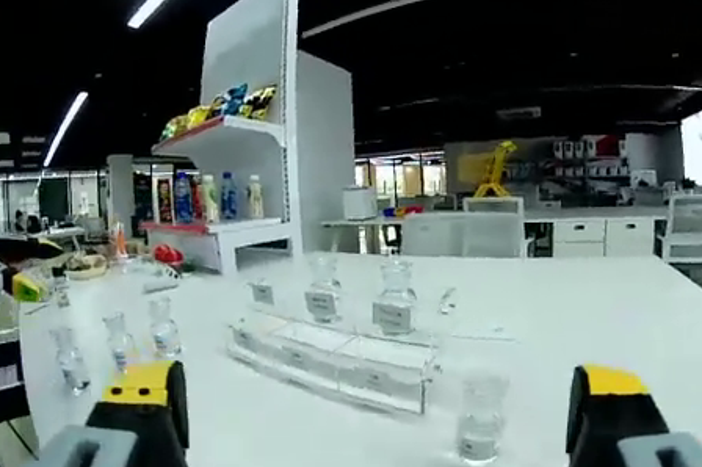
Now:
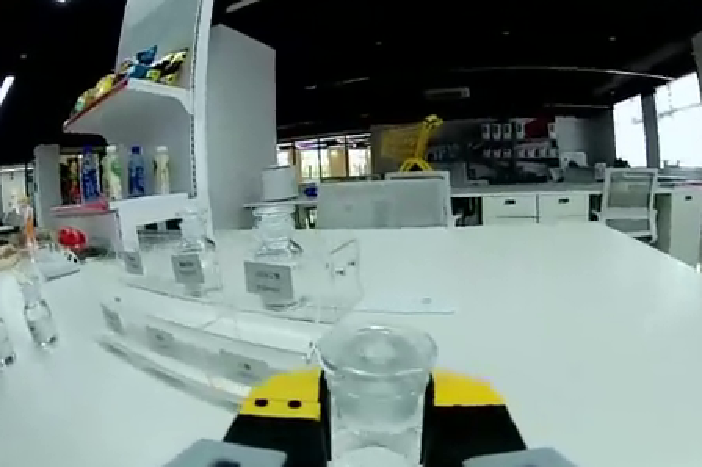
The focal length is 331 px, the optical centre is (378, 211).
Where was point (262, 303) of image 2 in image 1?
[381, 330]
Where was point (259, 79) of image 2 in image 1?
[336, 101]
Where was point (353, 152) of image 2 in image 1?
[427, 169]
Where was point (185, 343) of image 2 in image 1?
[320, 361]
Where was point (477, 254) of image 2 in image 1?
[547, 290]
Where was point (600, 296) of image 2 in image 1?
[638, 330]
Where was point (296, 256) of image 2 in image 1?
[412, 300]
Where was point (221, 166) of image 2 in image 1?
[302, 186]
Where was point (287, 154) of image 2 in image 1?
[362, 169]
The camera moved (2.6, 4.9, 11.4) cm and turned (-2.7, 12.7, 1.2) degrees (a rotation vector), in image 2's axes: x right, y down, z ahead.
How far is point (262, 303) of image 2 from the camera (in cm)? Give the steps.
In image 1: (381, 330)
Lens distortion: too large to triangulate
Estimated depth ≈ 27.0 cm
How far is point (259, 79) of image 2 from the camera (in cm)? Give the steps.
In image 1: (336, 101)
Lens distortion: too large to triangulate
Estimated depth ≈ 335.3 cm
